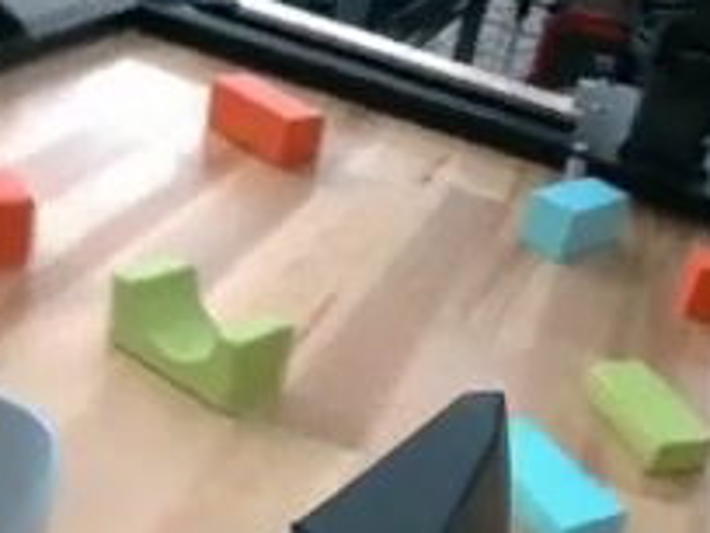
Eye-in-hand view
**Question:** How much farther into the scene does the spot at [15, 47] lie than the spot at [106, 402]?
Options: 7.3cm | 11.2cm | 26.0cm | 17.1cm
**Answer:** 26.0cm

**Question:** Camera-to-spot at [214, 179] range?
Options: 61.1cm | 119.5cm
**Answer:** 61.1cm

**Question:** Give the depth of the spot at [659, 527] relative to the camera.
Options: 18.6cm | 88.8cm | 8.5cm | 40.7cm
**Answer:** 40.7cm

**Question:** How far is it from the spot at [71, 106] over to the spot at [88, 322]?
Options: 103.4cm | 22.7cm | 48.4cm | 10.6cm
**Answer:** 22.7cm

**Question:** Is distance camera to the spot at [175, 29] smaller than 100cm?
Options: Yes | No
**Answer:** Yes

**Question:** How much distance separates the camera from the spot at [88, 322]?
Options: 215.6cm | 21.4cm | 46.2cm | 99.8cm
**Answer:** 46.2cm

